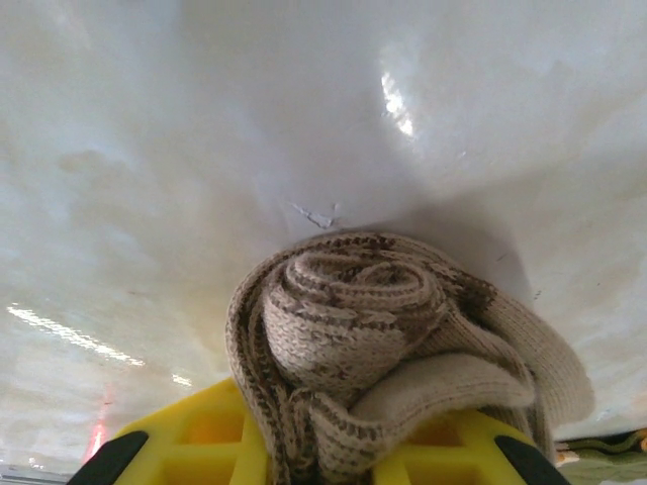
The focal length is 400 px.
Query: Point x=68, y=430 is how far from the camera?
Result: 14.2 cm
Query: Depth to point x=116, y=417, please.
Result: 13.8 cm
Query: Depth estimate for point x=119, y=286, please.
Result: 8.7 cm
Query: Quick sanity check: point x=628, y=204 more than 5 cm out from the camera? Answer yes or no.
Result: Yes
